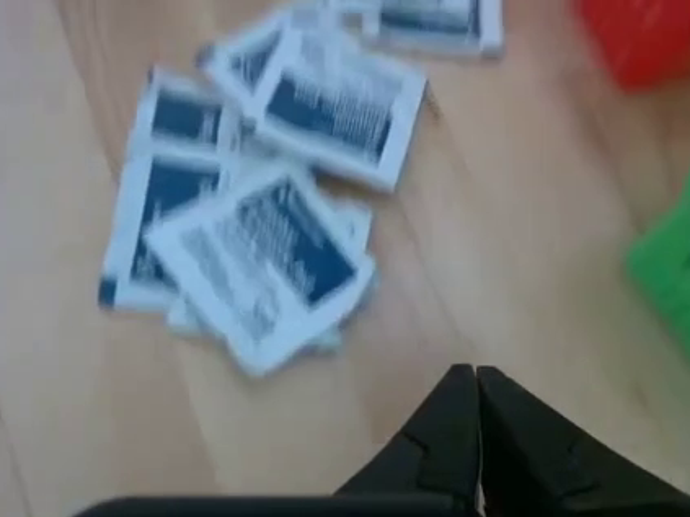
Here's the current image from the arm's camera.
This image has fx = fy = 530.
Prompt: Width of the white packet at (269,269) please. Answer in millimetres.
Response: About 48 mm

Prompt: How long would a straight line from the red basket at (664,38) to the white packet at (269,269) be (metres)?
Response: About 0.149 m

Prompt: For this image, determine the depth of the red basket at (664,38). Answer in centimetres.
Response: About 17.6 cm

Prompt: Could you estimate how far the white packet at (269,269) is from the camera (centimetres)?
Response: About 15.2 cm

